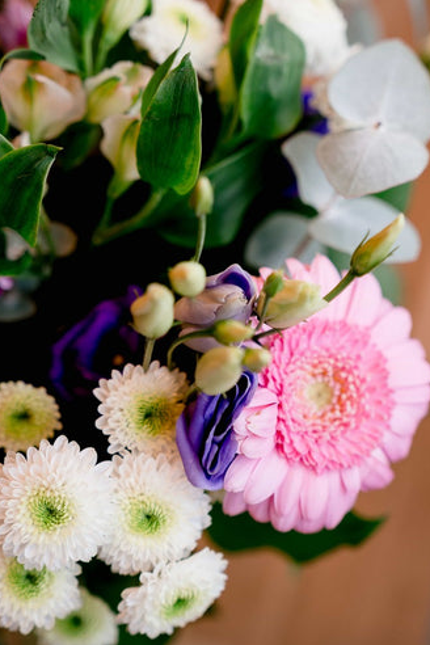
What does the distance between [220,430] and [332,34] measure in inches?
7.0

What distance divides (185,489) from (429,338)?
52 centimetres

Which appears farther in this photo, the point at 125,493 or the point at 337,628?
the point at 337,628

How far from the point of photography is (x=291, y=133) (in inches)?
13.8

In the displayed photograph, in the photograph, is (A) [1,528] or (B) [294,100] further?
(B) [294,100]

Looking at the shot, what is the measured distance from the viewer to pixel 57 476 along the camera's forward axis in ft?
0.82

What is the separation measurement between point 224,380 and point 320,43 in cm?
17

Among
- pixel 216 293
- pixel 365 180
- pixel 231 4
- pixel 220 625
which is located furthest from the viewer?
pixel 220 625

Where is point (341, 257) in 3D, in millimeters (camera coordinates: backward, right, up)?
(-351, 55, 28)

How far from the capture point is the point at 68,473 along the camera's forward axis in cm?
25

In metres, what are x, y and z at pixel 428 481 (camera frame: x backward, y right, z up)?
(-0.72, 0.19, -0.14)

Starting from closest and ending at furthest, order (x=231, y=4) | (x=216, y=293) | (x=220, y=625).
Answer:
1. (x=216, y=293)
2. (x=231, y=4)
3. (x=220, y=625)

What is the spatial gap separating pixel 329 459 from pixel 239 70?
0.15 metres

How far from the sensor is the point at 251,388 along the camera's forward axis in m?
0.25

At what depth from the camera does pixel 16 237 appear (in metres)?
0.30

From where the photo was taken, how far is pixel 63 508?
249mm

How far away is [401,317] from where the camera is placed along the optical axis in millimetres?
292

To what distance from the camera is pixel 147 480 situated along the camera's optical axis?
257 millimetres

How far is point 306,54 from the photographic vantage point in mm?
323

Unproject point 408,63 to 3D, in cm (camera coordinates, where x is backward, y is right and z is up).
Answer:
(-32, 8, 10)

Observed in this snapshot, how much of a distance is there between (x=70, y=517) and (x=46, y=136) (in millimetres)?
146

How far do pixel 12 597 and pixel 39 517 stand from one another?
37 mm
